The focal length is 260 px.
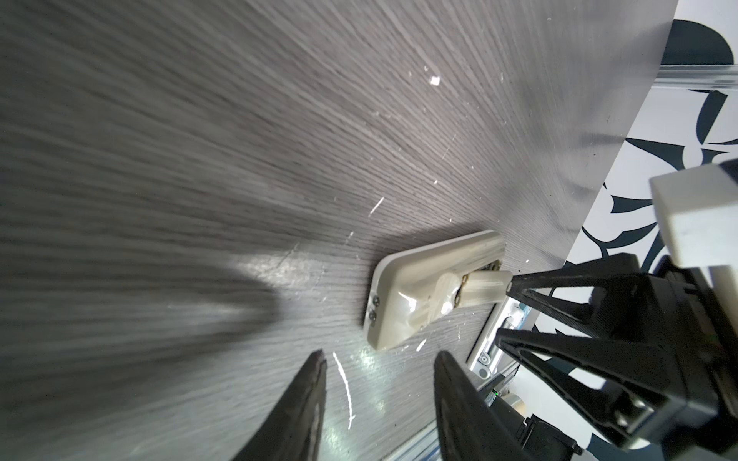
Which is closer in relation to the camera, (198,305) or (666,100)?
(198,305)

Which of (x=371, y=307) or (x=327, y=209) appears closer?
(x=327, y=209)

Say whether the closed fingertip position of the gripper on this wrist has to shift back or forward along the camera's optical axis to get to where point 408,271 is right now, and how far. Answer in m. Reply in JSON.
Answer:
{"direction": "forward", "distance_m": 0.027}

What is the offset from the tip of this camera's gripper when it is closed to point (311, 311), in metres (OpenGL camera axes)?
(-0.028, 0.014, -0.018)

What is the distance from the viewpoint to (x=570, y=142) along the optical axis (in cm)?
29.4

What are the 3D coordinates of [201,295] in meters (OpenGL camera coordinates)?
(-0.054, -0.021, -0.079)

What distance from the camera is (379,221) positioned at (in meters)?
0.12

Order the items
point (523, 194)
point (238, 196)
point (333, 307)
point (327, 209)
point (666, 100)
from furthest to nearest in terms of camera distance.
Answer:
point (666, 100)
point (523, 194)
point (333, 307)
point (327, 209)
point (238, 196)

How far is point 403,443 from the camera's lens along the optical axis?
0.27 meters

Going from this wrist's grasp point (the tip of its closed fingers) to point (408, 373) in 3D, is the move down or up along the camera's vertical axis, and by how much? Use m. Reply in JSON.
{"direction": "down", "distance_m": 0.065}

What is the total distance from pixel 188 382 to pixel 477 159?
6.76 inches

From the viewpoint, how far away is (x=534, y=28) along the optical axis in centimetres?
15.5

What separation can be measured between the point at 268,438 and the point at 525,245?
0.33 metres

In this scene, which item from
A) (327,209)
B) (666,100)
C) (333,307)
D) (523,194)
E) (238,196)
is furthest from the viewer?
(666,100)

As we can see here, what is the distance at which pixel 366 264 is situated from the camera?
125 mm

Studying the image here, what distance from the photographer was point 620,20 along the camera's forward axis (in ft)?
0.87

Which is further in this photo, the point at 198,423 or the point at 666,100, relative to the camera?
the point at 666,100

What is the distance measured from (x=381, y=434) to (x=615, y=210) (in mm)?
753

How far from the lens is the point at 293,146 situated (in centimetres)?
8.2

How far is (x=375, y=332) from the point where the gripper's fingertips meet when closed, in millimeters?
32

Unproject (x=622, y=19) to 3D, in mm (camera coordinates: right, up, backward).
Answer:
(257, 197, -270)

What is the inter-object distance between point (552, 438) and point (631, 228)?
0.50m

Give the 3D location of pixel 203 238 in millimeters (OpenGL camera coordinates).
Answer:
(-50, -5, -73)

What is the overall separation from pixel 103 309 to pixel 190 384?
0.125 ft

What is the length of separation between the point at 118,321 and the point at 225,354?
0.03m

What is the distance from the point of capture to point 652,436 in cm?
13.7

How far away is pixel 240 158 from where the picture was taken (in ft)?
0.24
